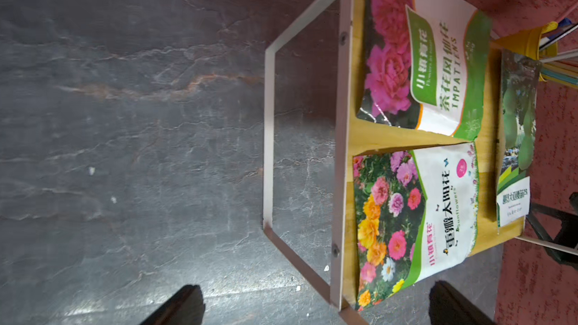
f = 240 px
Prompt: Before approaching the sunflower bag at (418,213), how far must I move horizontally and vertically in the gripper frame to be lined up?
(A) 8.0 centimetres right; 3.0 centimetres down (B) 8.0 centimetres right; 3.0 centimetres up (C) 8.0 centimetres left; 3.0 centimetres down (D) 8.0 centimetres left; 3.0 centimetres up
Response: (A)

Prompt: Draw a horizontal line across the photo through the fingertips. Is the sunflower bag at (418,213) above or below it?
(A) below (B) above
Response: (B)

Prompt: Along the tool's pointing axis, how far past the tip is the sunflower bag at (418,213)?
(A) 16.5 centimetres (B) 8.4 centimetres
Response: (B)

